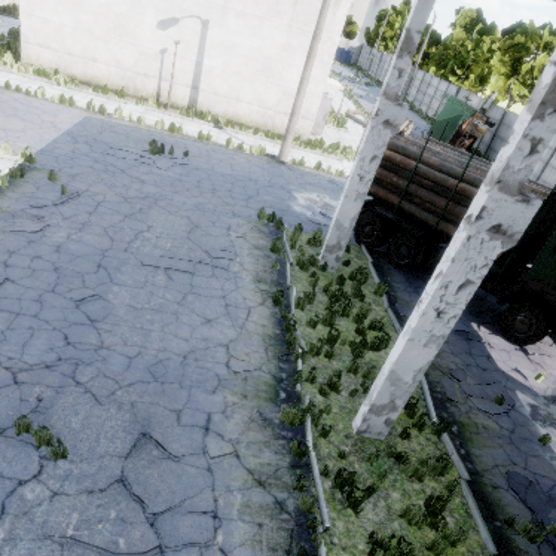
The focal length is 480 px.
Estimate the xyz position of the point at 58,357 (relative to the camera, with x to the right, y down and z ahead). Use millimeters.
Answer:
(-4132, 1502, 8508)

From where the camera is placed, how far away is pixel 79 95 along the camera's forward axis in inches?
1007

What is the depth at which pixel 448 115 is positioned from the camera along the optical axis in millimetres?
41518

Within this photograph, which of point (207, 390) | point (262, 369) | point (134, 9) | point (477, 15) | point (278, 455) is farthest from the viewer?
point (477, 15)

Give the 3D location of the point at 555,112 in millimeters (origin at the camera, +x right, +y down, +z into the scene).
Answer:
(3322, -1924, 6495)

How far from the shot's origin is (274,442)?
26.9 ft

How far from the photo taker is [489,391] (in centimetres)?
1176

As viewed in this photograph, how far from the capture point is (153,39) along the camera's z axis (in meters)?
27.1

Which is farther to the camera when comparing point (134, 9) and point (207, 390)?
point (134, 9)

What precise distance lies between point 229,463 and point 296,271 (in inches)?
312

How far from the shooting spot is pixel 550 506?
8.81 m

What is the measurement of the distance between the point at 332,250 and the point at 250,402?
23.3 feet

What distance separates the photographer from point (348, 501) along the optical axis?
7.47 m

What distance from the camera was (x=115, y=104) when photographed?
2597 centimetres

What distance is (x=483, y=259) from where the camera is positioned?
737 centimetres

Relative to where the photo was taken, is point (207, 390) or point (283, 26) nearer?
point (207, 390)

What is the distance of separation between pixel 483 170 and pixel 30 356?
13853 millimetres

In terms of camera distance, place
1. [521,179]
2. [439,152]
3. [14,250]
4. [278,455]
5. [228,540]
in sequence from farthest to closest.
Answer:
[439,152] > [14,250] > [278,455] > [521,179] > [228,540]

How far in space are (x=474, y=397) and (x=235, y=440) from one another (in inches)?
250

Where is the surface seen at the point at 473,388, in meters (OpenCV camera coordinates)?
(4.69, 2.74, 11.63)

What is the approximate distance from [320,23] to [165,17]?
30.3 ft

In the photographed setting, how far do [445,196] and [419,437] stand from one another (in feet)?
27.9

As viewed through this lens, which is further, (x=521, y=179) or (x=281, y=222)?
(x=281, y=222)
